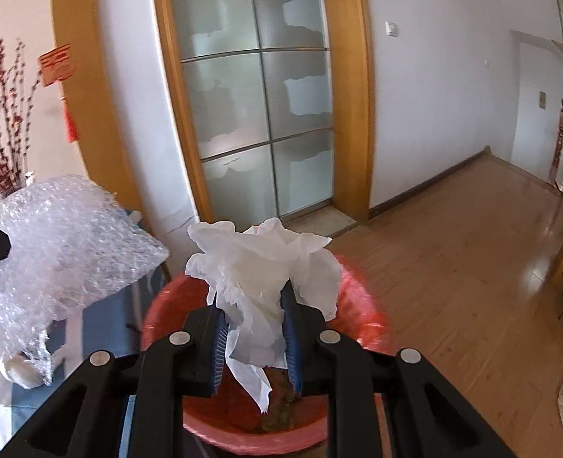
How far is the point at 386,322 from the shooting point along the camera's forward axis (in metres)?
0.261

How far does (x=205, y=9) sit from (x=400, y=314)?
5.419 ft

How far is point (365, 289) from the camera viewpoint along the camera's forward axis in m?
0.302

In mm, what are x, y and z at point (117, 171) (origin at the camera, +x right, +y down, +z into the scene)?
(-563, -198, 783)

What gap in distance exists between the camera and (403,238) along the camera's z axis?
5.011 feet

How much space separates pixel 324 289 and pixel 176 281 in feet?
0.895

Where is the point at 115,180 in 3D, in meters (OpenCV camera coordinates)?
(-0.578, -0.169, 0.795)

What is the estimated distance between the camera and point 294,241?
0.393 feet

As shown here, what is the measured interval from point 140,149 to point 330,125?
1155 mm

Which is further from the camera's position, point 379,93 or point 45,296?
point 379,93

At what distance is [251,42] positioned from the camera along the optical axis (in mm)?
1069

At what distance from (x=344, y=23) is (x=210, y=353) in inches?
61.12

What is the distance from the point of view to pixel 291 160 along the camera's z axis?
1.534m

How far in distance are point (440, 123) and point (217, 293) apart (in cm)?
226.2

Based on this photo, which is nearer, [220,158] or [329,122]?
[220,158]

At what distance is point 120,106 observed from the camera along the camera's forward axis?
0.703 m

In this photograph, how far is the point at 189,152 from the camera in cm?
89.7

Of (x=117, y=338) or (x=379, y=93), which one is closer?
(x=117, y=338)

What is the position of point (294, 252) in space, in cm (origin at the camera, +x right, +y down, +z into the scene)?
(0.6, 1.0, 11.5)

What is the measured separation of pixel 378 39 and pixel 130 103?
1.266 meters

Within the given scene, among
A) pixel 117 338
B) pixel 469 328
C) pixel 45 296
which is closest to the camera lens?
pixel 45 296

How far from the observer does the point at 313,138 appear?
1542 millimetres

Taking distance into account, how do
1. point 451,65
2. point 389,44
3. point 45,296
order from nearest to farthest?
point 45,296 → point 389,44 → point 451,65
